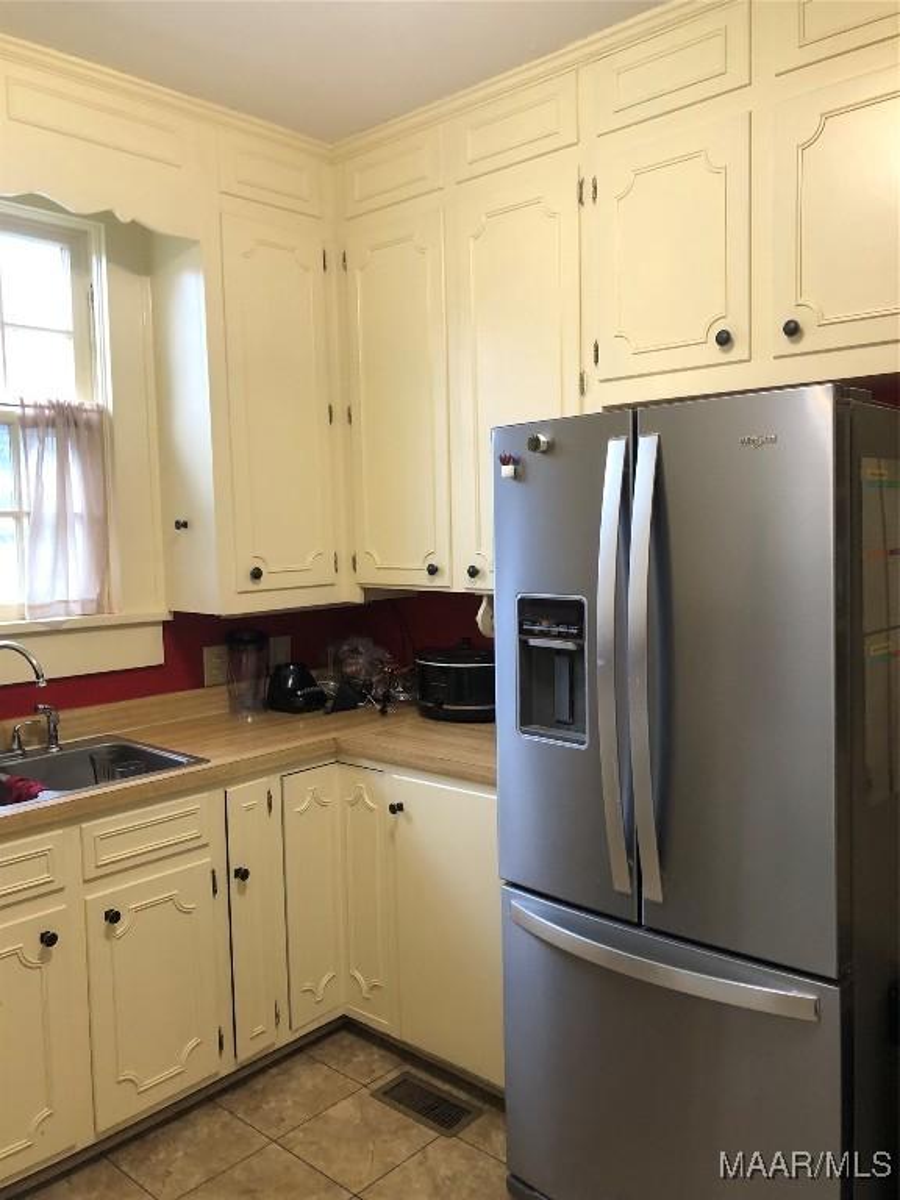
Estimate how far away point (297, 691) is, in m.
2.928
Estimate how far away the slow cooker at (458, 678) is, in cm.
270.1
